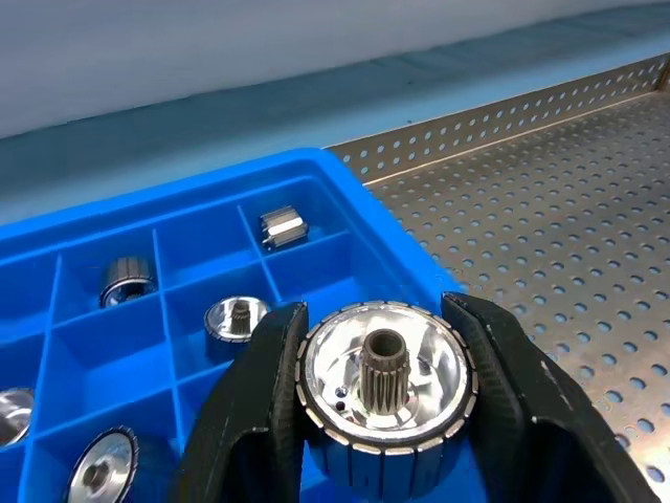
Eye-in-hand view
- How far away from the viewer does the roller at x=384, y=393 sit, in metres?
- 0.08 metres
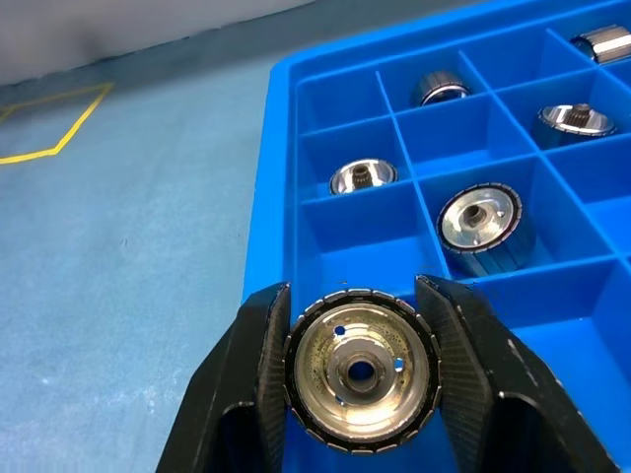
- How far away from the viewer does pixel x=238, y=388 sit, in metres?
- 0.07 metres
